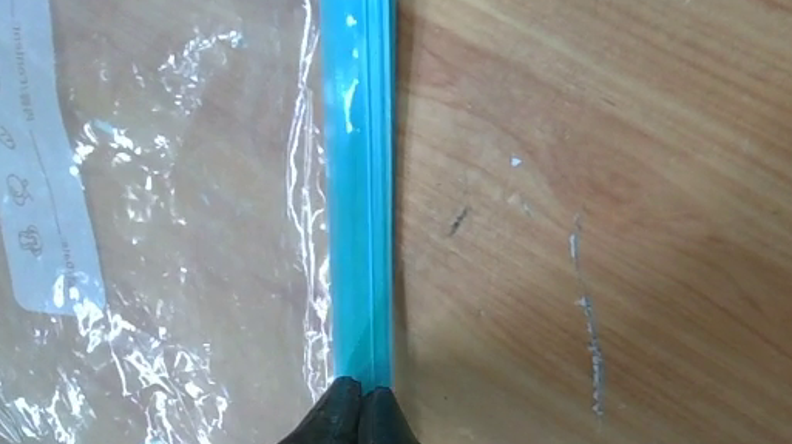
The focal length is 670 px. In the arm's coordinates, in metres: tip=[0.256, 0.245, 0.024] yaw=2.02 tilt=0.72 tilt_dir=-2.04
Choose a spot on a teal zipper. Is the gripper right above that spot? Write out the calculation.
Teal zipper: pixel (365, 56)
Spot straight below the gripper: (385, 377)
Gap right in the picture: about 0.000 m
Gap up in the picture: about 0.071 m
Picture right, in the arm's axes = (cos(yaw), sin(yaw)) = (cos(2.02), sin(2.02)) = (-0.434, 0.901)
Picture up, in the arm's axes = (-sin(yaw), cos(yaw)) = (-0.901, -0.434)
Move = gap right * picture right + gap up * picture up = 0.000 * (-0.434, 0.901) + 0.071 * (-0.901, -0.434) = (-0.064, -0.031) m
New position = tip + move = (0.256, 0.245) + (-0.064, -0.031) = (0.192, 0.214) m
Distance to move = sqrt((-0.064)^2 + (-0.031)^2) = 0.071 m
Lined up (within 0.02 m)? 0.071 >= 0.02, so no
